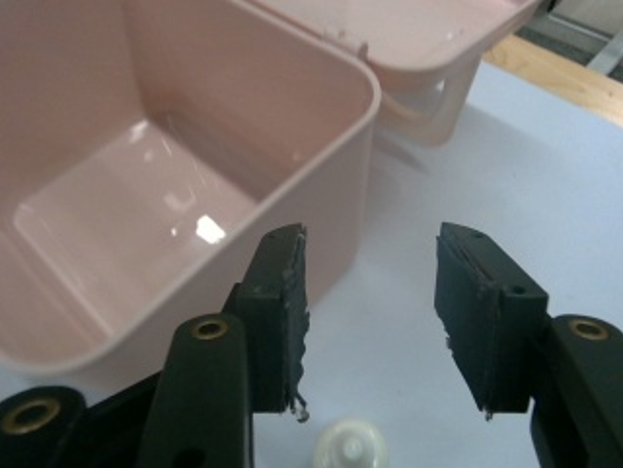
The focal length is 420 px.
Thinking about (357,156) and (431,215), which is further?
(431,215)

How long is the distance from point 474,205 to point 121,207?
0.24 meters

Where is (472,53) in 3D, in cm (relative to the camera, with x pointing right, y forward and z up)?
(8.0, 20.6, 9.0)

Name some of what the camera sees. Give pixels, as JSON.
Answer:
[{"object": "small white bottle", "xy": [347, 445]}]

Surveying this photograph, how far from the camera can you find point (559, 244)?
0.865ft

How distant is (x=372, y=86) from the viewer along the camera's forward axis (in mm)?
167

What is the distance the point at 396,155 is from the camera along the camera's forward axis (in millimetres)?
311

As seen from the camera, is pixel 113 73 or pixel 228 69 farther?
pixel 113 73

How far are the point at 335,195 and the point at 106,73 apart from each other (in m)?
0.22

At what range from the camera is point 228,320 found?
0.07 meters

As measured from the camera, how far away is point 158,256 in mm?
279

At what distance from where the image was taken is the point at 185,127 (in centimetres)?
33.5

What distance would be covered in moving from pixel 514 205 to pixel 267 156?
0.566 ft

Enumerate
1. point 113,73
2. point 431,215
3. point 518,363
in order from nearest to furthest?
point 518,363, point 431,215, point 113,73

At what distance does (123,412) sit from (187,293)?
62mm

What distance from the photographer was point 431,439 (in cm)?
21.2

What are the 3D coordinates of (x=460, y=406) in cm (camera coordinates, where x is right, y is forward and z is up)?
(7.9, 21.9, -9.1)

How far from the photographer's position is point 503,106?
0.33 meters
